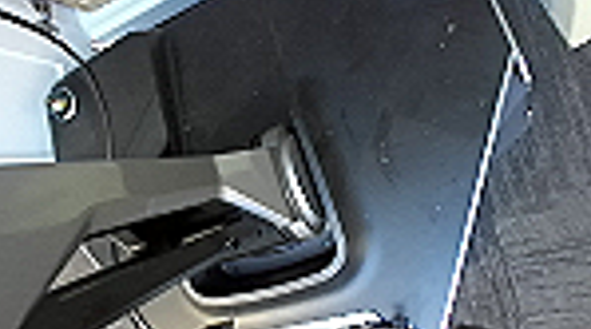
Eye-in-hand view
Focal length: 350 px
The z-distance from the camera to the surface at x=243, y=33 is 51 cm.
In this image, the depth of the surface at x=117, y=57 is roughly 54 cm.
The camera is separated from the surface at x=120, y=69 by 54 cm.
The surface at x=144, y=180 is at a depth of 19 cm.
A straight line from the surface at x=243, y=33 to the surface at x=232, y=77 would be 7 cm long.
